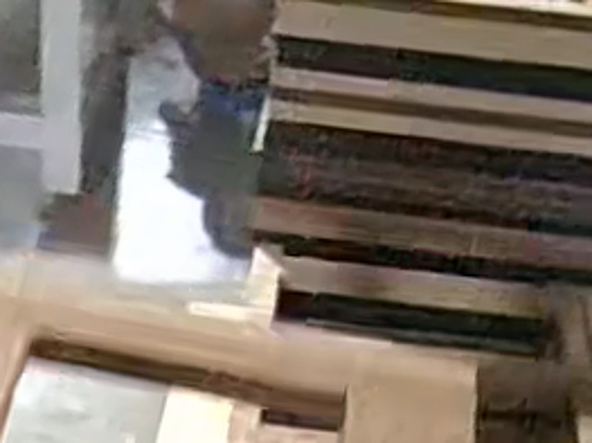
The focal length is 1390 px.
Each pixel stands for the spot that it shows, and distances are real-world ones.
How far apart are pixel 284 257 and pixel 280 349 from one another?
1.005m

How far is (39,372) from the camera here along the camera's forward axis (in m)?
2.310

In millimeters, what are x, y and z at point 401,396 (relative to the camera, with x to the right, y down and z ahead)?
(41, 69, 544)

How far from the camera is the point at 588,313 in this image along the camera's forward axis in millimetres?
1507

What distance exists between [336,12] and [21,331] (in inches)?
41.10

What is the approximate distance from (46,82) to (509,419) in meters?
1.712

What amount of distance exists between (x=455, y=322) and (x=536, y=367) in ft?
0.328

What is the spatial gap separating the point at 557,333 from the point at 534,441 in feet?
0.378

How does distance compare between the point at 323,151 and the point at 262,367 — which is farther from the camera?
the point at 323,151

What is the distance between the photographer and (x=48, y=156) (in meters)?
2.943

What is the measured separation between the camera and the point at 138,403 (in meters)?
2.266

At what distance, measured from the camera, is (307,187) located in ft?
5.156

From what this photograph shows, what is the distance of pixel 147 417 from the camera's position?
225.9 centimetres

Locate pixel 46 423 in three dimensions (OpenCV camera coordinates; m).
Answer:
(-0.409, 0.331, 2.254)

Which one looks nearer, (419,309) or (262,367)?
(262,367)

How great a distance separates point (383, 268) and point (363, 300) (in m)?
0.042

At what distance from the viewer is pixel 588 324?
4.930 ft

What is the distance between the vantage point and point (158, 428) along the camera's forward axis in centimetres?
224.5

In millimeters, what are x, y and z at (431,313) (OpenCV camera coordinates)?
(148, 101, 1529)

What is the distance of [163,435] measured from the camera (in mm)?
2237
